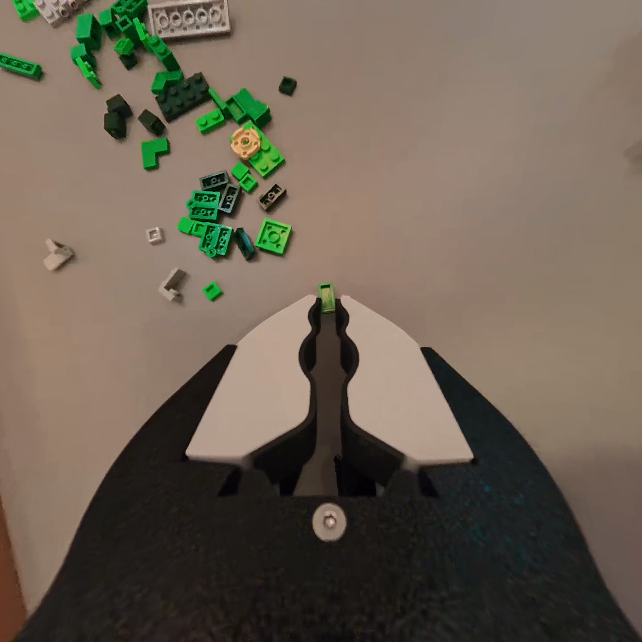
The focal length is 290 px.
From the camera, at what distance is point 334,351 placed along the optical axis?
0.495 ft

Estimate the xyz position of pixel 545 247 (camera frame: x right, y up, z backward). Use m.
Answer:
(0.112, 0.036, -0.144)

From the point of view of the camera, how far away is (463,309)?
0.145 meters

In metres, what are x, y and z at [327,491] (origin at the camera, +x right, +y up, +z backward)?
(0.003, -0.085, -0.144)

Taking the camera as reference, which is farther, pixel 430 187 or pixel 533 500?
pixel 430 187

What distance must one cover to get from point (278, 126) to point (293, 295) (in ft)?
0.325

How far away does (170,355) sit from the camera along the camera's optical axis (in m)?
0.161

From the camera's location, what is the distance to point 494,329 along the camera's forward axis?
5.62 inches

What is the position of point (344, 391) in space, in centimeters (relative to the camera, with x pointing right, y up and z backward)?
(0.6, -2.0, -7.9)

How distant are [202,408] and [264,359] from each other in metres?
0.023

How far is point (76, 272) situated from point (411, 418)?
0.200m

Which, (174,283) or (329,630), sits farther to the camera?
(174,283)

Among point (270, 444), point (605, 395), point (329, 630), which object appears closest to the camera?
point (329, 630)

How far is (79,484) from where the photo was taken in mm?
159

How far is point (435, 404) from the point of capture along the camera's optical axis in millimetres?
76

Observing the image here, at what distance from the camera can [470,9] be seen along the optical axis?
16.1 centimetres

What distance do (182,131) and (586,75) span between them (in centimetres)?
22.3

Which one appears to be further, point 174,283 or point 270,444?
point 174,283

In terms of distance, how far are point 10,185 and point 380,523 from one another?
0.270 m

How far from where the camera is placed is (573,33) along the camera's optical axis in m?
0.153

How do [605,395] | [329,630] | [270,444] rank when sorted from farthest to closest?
[605,395], [270,444], [329,630]

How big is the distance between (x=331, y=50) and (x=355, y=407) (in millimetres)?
201

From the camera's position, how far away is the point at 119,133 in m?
0.174
